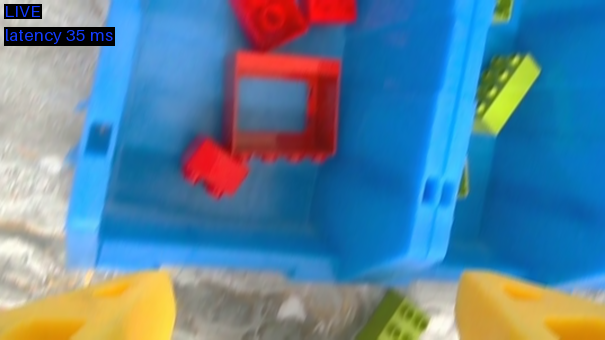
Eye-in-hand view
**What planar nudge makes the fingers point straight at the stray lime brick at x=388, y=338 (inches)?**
right 2.1, then down 7.8

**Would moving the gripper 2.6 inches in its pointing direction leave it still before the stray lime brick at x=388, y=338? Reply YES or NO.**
YES

